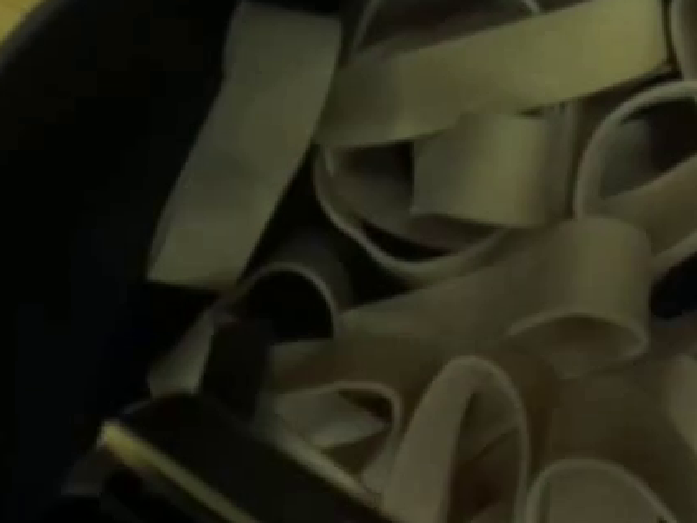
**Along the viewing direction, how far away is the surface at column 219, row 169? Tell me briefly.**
Roughly 7.0 in from the viewpoint.

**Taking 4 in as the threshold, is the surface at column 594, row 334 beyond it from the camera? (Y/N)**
Y

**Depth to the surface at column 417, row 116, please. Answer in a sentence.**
The depth is 6.6 in.

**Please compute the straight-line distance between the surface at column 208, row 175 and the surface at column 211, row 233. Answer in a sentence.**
My estimate is 0.4 in.

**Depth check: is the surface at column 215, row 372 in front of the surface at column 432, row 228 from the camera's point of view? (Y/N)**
Y

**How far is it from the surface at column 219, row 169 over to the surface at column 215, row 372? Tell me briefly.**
Around 1.8 in, point to point.

